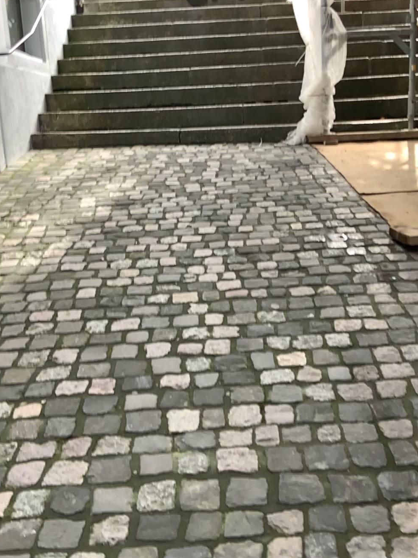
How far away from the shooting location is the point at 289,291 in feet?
8.54

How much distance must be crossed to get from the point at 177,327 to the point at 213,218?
1240 millimetres

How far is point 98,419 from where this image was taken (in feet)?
6.26

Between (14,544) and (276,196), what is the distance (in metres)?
2.73

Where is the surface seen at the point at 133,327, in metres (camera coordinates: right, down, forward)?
(-0.27, 0.17, 2.43)

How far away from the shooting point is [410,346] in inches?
84.8

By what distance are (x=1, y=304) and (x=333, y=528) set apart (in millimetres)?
1684

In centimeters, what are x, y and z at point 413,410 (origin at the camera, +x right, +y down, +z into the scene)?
(56, 36, 183)

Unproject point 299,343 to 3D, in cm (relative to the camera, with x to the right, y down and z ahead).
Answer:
(30, 21, 223)

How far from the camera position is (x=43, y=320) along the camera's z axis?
2518 mm

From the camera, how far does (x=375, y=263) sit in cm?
281

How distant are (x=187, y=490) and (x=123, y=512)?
0.51 ft

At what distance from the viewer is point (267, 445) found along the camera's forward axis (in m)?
1.74

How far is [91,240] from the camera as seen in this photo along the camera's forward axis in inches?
130

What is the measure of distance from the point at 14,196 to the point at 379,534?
3.31m

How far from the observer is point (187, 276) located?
2.82 meters

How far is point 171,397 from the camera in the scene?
6.50ft

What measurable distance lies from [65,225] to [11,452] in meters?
1.94
